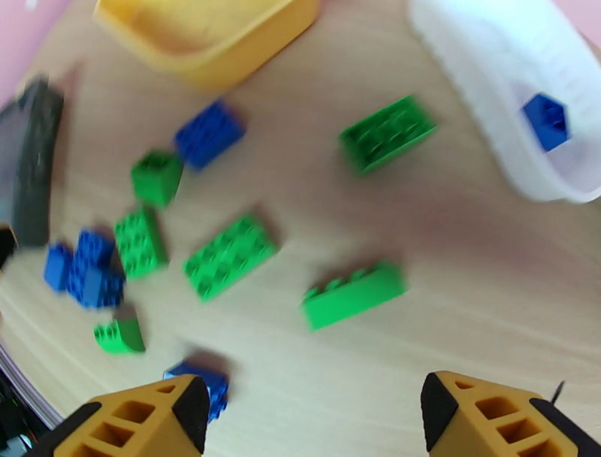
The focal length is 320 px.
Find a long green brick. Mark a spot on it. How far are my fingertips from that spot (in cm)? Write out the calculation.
Where the fingertips would meet: pixel (317, 394), depth ~ 9.0 cm
Long green brick: pixel (366, 289), depth ~ 18.5 cm
Ahead = object depth - fingertip depth = 18.5 - 9.0 = 9.5 cm
Right of the fingertips ~ 3.1 cm
Down from the fingertips ~ -1.8 cm
Total distance = sqrt(ahead**2 + right**2 + down**2) = sqrt(9.5**2 + 3.1**2 + (-1.8)**2) = 10.2 cm
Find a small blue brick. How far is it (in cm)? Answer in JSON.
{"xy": [213, 131], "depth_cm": 21.4}
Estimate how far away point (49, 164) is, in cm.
24.6
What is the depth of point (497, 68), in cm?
21.8
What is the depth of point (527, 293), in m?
0.203
